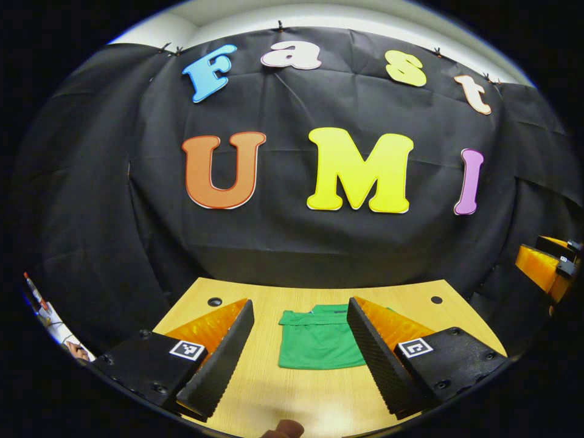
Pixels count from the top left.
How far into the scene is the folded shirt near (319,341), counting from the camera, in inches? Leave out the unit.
13.6
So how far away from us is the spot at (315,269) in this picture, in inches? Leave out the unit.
22.3
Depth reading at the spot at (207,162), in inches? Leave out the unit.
20.3
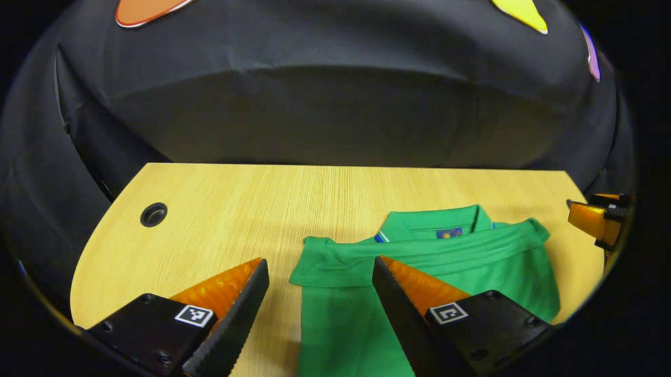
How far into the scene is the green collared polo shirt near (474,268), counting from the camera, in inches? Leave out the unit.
8.0
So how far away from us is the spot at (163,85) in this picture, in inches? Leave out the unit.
8.1
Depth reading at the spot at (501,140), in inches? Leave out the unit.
11.7
